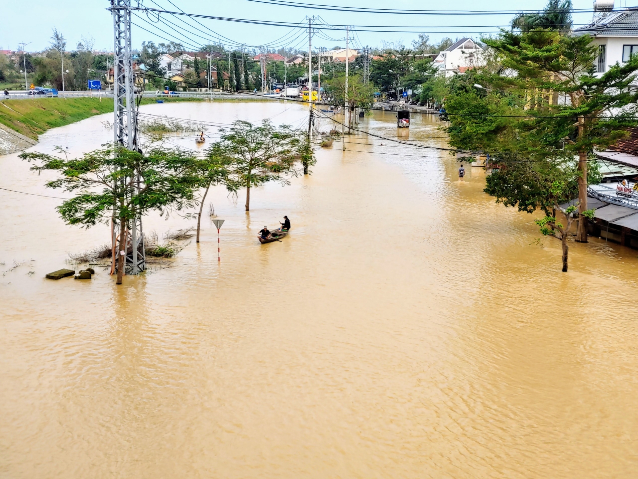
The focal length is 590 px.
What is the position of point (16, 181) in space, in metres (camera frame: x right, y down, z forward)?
(-18.20, -3.47, 35.22)

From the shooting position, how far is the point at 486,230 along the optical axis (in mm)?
26438

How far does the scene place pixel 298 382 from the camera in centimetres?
1337

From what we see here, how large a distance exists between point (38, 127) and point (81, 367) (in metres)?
51.1

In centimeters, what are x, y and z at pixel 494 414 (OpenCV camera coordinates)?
(368, 366, 1228)

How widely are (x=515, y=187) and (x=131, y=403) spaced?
17817 millimetres

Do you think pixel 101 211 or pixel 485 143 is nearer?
pixel 101 211

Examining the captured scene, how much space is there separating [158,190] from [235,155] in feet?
33.3

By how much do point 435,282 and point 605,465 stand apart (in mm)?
9553

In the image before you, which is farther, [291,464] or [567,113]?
[567,113]

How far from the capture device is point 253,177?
2706 cm

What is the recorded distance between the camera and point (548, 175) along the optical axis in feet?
73.9

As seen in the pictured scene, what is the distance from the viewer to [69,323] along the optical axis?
16.2 meters

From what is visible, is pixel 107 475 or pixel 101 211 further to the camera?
pixel 101 211

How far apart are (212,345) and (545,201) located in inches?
598

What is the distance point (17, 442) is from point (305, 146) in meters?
21.7

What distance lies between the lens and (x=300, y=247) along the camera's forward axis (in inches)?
926

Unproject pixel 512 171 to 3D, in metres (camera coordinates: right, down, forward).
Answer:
(8.03, -2.80, 24.28)

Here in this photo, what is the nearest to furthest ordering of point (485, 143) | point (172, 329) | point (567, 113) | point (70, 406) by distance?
point (70, 406)
point (172, 329)
point (567, 113)
point (485, 143)

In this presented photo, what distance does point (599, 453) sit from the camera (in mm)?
11078

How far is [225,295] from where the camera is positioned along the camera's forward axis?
60.3 ft

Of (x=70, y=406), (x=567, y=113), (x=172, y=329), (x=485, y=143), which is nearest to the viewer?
(x=70, y=406)

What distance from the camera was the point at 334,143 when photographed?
193 feet
